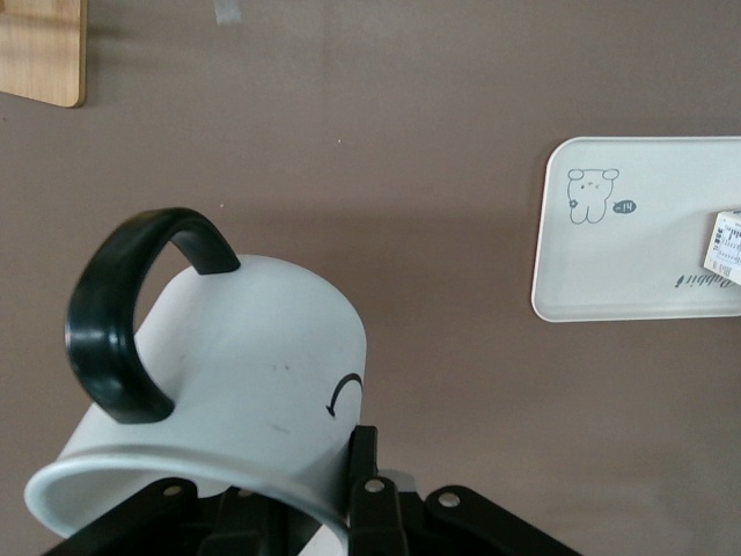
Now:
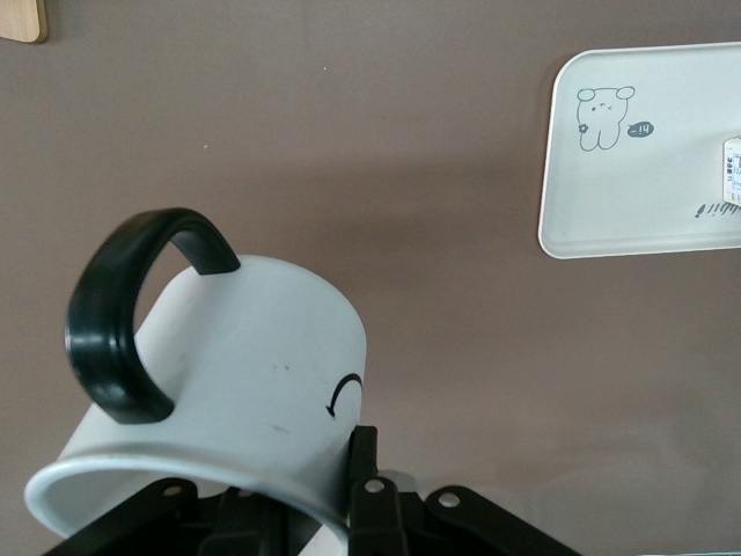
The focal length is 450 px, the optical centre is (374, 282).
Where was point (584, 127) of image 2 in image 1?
[573, 203]
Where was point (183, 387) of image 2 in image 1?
moved
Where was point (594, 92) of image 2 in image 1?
[583, 172]
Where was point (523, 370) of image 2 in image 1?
[515, 427]
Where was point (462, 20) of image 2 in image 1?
[466, 104]
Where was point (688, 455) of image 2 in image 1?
[675, 518]
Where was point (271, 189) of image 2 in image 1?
[281, 247]
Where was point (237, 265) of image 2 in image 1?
on the gripper
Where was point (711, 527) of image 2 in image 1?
out of view
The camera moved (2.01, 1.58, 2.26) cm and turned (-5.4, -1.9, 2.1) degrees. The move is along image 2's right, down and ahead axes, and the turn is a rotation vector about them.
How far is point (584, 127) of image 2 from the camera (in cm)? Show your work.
Same point in image 1: (573, 203)
Lens distortion: small
Without the rotation = (573, 203) rotated by (5.4, 1.9, -2.1) degrees = (592, 149)
Shift in y = 149 − 127 = 22 px
Pixels from centre = 149 − 282 = -133 px
Depth = (focal length × move down − pixels from centre × move ahead) ÷ shift = (450 × 1.58 − (-133) × 2.26) ÷ 22 = (711 − (-300.58)) ÷ 22 = 1011.58 ÷ 22 = 46.0 cm
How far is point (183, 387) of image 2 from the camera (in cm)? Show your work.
Same point in image 1: it moved, so can't triangulate
Depth by eye ≈ 12.5 cm
